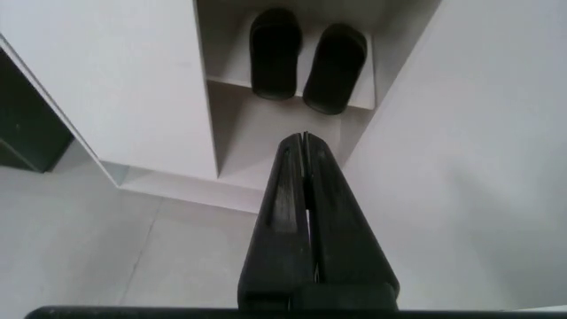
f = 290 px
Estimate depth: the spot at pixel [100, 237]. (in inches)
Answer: The camera is 31.2 in from the spot at pixel [100, 237].
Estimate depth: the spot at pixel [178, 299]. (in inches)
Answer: The camera is 27.7 in from the spot at pixel [178, 299].
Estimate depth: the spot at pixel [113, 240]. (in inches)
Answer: The camera is 30.9 in from the spot at pixel [113, 240].
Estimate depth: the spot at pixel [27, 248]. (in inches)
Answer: The camera is 30.5 in from the spot at pixel [27, 248].
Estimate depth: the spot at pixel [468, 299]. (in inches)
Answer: The camera is 27.8 in from the spot at pixel [468, 299].
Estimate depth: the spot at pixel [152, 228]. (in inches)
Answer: The camera is 31.0 in from the spot at pixel [152, 228].
